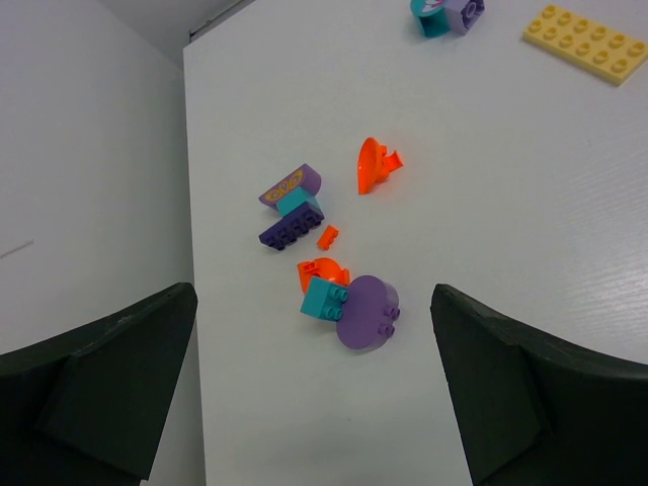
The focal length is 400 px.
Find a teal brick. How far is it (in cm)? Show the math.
Location: (325, 298)
Edges: (319, 318), (331, 282)
Apparent span = sqrt((331 - 319)^2 + (318 - 282)^2) = 38 px
Physical span: about 3.0 cm
Depth = focal length * physical span / apparent span = 400 * 3.0 / 38 = 31.6 cm
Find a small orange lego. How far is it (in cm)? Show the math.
Location: (377, 164)
Edges: (361, 151), (384, 180)
Apparent span = sqrt((384 - 361)^2 + (180 - 151)^2) = 37 px
Physical span: about 3.8 cm
Depth = focal length * physical span / apparent span = 400 * 3.8 / 37 = 41.1 cm
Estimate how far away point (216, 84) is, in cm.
55.5
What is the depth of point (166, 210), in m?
0.57
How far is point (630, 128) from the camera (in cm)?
30.1
